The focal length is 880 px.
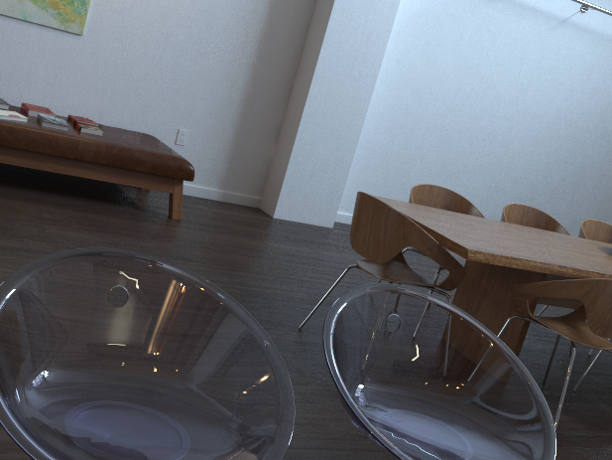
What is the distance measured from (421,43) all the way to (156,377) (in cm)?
675

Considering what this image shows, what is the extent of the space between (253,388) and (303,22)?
20.1 feet

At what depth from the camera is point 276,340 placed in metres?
4.48

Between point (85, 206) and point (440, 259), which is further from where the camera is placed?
point (85, 206)

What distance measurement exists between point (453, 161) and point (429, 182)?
317mm

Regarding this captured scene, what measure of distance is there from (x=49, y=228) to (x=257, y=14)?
2804mm

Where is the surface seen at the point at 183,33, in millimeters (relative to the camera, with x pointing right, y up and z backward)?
(-969, 1547, -6919)

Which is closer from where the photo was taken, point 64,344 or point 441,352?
point 64,344

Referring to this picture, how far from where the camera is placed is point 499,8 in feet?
26.8

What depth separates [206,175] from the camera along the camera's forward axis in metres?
7.39

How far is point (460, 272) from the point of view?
4.48 metres

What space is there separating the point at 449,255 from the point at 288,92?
3471 millimetres

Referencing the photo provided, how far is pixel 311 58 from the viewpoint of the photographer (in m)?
7.27

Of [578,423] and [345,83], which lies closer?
[578,423]

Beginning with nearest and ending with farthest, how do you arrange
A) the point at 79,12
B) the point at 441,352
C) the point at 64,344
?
the point at 64,344 < the point at 441,352 < the point at 79,12

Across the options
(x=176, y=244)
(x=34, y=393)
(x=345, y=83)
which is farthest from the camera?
(x=345, y=83)

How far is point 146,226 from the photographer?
5.97m

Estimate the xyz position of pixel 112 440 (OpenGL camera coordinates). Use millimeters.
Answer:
(-306, -333, -1390)

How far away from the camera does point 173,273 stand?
161 cm

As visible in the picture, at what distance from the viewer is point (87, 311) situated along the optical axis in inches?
60.9

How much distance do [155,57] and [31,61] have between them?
3.10 feet

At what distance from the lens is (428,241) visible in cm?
432

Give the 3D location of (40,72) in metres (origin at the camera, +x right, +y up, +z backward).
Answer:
(-1.98, 1.17, -6.53)
